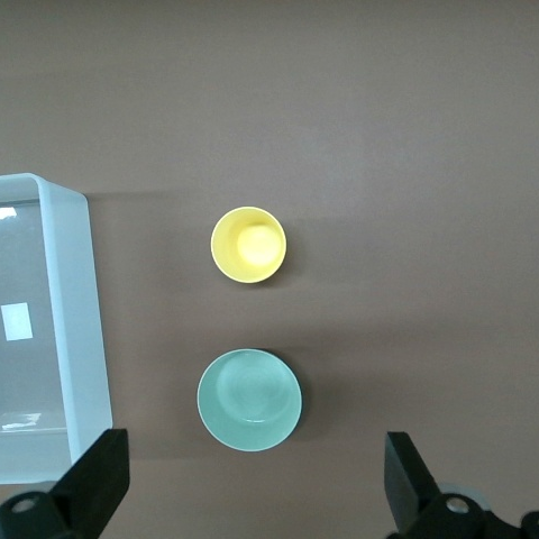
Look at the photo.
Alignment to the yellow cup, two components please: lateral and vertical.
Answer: To center the yellow cup on the tool axis, the gripper moves 1.3 in left and 3.0 in up.
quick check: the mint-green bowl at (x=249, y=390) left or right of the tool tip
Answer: Measured against the claw, the mint-green bowl lies left.
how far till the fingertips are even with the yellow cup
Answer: The approach depth from the fingertips to the yellow cup is about 14.1 in.
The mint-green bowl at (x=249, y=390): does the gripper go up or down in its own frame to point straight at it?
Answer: In the gripper frame, the vertical direction toward the mint-green bowl at (x=249, y=390) is down.
